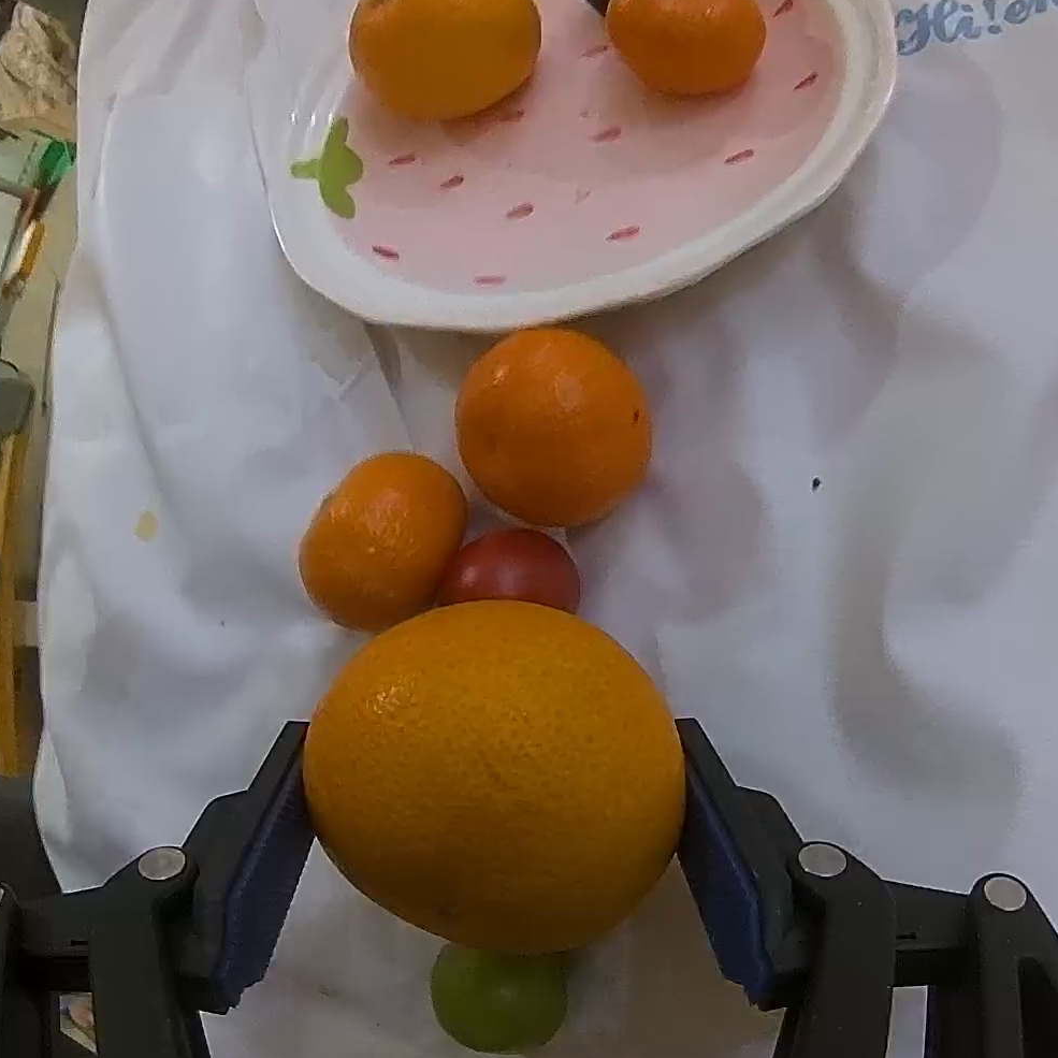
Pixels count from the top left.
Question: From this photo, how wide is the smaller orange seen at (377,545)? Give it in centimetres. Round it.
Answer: 3 cm

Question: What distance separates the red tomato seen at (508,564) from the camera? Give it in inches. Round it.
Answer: 6 in

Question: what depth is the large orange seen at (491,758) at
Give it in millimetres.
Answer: 88 mm

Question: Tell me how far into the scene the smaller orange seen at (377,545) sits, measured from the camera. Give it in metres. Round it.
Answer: 0.15 m

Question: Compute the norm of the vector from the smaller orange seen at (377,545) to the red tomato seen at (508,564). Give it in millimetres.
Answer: 30 mm

